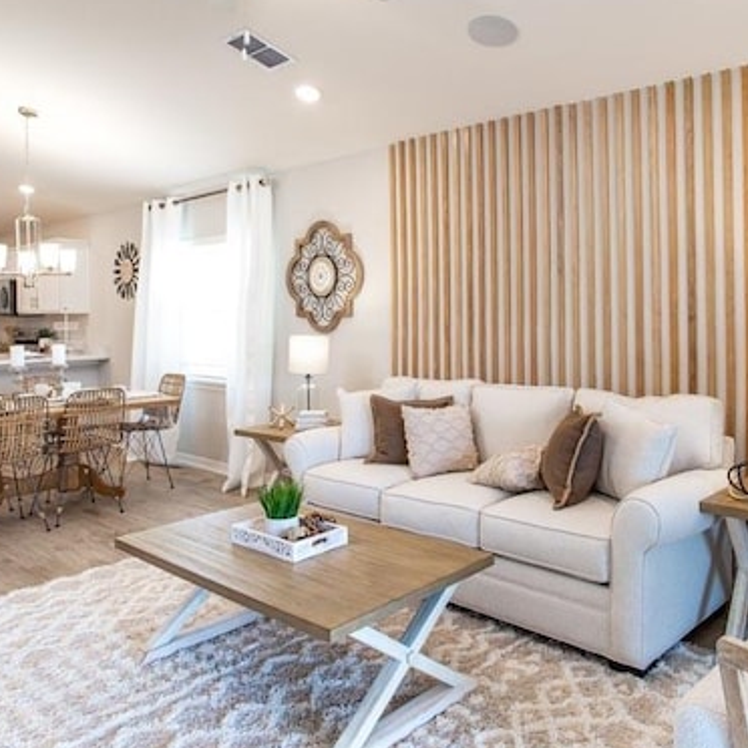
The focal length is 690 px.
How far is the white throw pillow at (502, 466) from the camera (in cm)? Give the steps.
Edges: (470, 477), (540, 467)
Real size ~ 33.7 cm
Size in the image = sqrt((540 - 470)**2 + (477 - 467)**2) = 71 px
Distance = focal length * real size / size in the image = 690 * 33.7 / 71 = 327.5 cm
